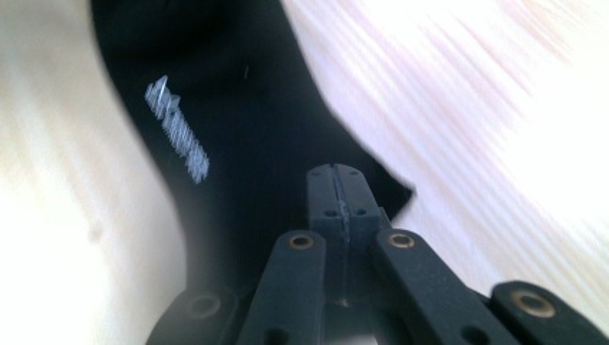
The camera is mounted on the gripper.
[request] Which is the more faraway one, the surface at x=142, y=260 or the surface at x=378, y=144?
[reply] The surface at x=378, y=144.
[request] From this vantage point, how far off is the surface at x=211, y=107 (inches)?
[reply] Roughly 5.3 inches.
[request] If you measured straight from the surface at x=580, y=183 to the surface at x=33, y=204 with a ruler, what would you get (inches)?
[reply] Roughly 9.9 inches.
[request] The surface at x=418, y=48: how much farther than the surface at x=33, y=204 (inches)?
[reply] Roughly 1.7 inches.
[request] Depth to the surface at x=580, y=183, please. Use inches.
[reply] Roughly 5.9 inches.
[request] What depth does the camera see the surface at x=107, y=295 at (inches)?
[reply] Roughly 4.7 inches.
[request] So how far is the surface at x=211, y=107 from the surface at x=418, y=48 (inches)?
[reply] Roughly 4.7 inches.
